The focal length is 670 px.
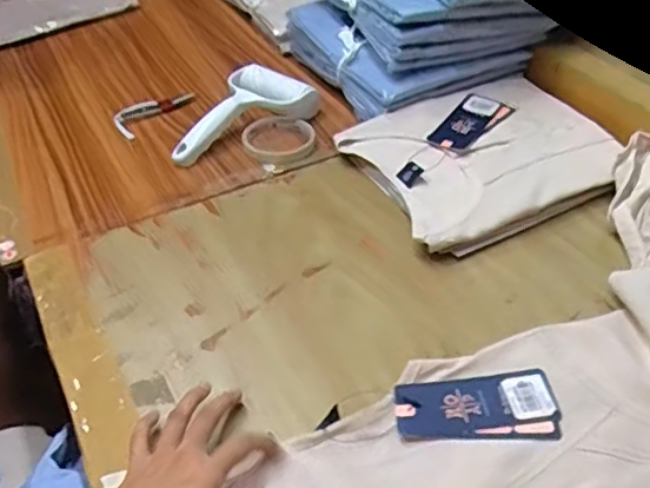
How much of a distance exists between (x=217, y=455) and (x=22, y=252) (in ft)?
1.088

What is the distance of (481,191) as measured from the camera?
2.175 ft

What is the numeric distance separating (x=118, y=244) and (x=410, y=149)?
0.314 metres

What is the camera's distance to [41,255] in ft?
2.098

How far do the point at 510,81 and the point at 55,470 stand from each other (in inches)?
25.68

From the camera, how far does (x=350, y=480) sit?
463 mm

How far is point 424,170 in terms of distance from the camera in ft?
2.247

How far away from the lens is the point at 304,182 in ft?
2.341

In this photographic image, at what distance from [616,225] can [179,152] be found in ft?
1.529

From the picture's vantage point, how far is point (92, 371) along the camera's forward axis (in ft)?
1.756

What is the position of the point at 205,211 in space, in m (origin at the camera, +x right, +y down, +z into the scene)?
(-0.123, -0.033, 0.688)

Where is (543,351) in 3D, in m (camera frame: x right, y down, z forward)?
(0.176, 0.087, 0.535)

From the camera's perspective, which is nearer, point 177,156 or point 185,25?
point 177,156

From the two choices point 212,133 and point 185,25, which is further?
point 185,25

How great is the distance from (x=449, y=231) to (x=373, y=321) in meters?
0.116

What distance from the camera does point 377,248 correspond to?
0.632 metres

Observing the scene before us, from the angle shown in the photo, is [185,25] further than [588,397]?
Yes

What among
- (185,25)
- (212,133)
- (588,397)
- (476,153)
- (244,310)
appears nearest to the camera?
(588,397)

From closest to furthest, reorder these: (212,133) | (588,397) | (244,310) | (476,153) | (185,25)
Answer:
1. (588,397)
2. (244,310)
3. (476,153)
4. (212,133)
5. (185,25)

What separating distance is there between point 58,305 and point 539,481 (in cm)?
41.9

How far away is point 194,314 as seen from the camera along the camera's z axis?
0.582 metres

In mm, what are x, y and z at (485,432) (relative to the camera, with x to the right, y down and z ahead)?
(118, 137, 487)

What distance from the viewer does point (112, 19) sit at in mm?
1106
